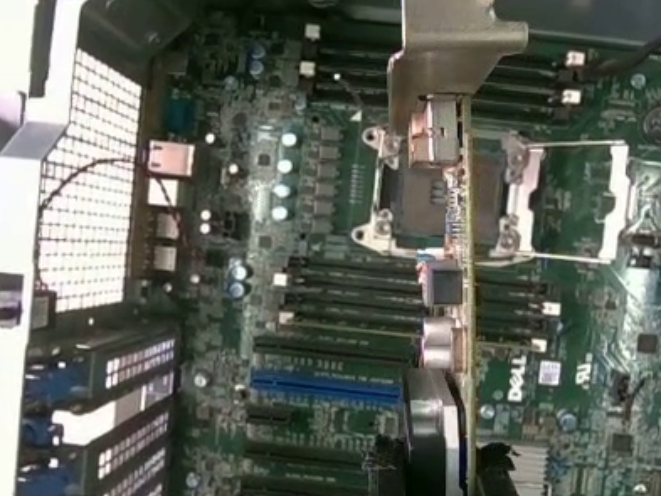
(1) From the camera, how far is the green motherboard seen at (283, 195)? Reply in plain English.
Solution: The green motherboard seen at (283, 195) has a depth from the camera of 373 mm.
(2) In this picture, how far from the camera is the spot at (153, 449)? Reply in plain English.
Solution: The z-distance from the camera to the spot at (153, 449) is 360 mm.
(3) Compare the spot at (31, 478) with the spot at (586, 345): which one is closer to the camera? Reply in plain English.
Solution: Comparing the spot at (31, 478) with the spot at (586, 345), the nearer to the camera is the spot at (31, 478).
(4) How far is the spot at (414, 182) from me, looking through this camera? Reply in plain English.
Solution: From where the picture was taken, the spot at (414, 182) is about 370 mm away.
